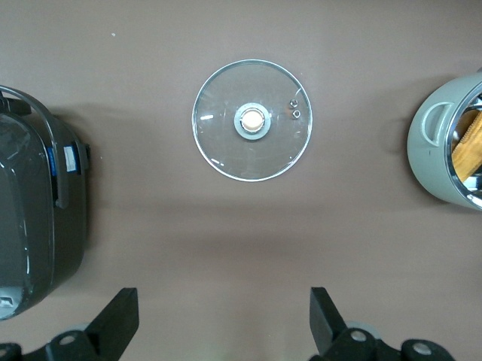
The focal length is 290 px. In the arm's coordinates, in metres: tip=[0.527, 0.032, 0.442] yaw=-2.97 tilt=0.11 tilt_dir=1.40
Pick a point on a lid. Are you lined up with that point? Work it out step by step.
Lid: at (251, 112)
Where the gripper would land: (246, 173)
Error right in the image ≈ 0.015 m
Error up in the image ≈ 0.120 m
Image right, in the arm's axes = (cos(yaw), sin(yaw)) = (cos(-2.97), sin(-2.97)) = (-0.985, -0.171)
Image up, in the arm's axes = (-sin(yaw), cos(yaw)) = (0.171, -0.985)
Move = error right * image right + error up * image up = 0.015 * (-0.985, -0.171) + 0.120 * (0.171, -0.985) = (0.006, -0.121) m
Goal = tip + move = (0.527, 0.032) + (0.006, -0.121) = (0.533, -0.089) m
Distance to move = sqrt(0.006^2 + (-0.121)^2) = 0.121 m
Lined up (within 0.02 m)? 0.121 >= 0.02, so no
